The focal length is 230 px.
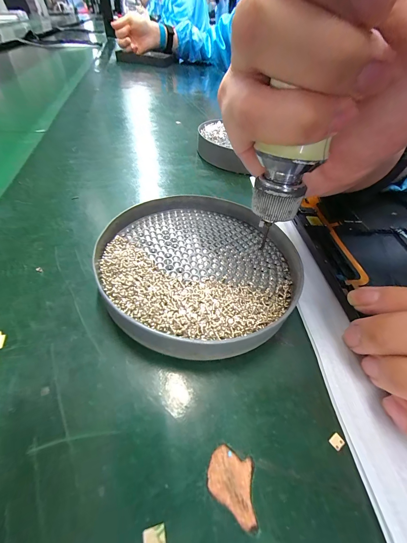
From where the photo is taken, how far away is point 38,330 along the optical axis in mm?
109

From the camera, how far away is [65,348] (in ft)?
0.342

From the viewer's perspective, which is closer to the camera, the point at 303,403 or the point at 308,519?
the point at 308,519

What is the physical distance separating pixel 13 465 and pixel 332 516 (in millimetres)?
106

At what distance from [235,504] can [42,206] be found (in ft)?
0.677

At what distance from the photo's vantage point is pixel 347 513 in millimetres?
77

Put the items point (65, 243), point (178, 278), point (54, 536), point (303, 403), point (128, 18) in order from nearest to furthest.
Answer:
point (54, 536) < point (303, 403) < point (178, 278) < point (65, 243) < point (128, 18)

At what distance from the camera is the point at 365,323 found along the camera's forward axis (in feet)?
0.344

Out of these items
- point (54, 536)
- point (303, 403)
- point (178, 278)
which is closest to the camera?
point (54, 536)

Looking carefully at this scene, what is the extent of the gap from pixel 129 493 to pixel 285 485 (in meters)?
0.052

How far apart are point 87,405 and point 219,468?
5.5 centimetres

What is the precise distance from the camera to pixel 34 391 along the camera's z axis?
0.091 metres

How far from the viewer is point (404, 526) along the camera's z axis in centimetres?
7.4

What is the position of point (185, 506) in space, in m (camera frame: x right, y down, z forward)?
(-0.006, 0.075, 0.074)

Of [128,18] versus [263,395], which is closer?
[263,395]

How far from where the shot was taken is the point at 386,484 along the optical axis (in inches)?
3.19

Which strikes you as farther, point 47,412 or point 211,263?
point 211,263

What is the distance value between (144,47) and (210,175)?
2.754 ft

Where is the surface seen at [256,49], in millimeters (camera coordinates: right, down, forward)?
(18, -75, 78)

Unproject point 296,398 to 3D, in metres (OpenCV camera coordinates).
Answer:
(0.041, 0.055, 0.100)

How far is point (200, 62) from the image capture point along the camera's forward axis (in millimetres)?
800

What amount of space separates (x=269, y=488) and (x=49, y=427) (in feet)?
0.266

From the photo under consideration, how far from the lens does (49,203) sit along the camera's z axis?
0.581ft
